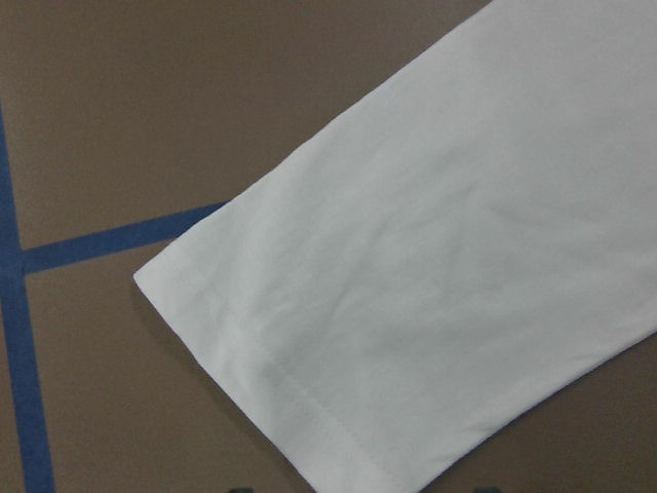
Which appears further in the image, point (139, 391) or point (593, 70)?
point (593, 70)

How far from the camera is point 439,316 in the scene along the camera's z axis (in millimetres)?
186

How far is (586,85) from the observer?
21.3 cm

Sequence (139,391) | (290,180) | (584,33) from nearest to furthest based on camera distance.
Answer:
(139,391)
(290,180)
(584,33)

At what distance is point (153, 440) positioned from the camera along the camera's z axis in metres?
0.171

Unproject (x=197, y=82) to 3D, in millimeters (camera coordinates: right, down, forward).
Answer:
(-56, -71, 204)

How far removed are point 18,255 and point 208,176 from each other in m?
0.078

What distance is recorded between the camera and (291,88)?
0.675ft

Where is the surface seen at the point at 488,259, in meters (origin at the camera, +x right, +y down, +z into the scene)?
(0.064, 0.004, 0.192)

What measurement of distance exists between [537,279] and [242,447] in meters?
0.130

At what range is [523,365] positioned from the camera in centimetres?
18.3

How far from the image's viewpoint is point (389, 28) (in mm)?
215

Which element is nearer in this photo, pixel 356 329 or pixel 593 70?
pixel 356 329

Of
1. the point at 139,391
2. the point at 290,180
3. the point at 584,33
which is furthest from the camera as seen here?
the point at 584,33

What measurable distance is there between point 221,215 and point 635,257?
0.170 m

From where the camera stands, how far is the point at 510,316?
187 mm

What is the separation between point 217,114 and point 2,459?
0.152 m

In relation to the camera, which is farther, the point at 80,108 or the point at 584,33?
the point at 584,33

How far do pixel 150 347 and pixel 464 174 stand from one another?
143mm

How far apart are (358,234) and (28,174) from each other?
0.443ft

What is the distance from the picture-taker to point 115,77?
203 mm

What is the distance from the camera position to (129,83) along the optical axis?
0.665ft

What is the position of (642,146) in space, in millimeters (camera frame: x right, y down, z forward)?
(136, -45, 207)
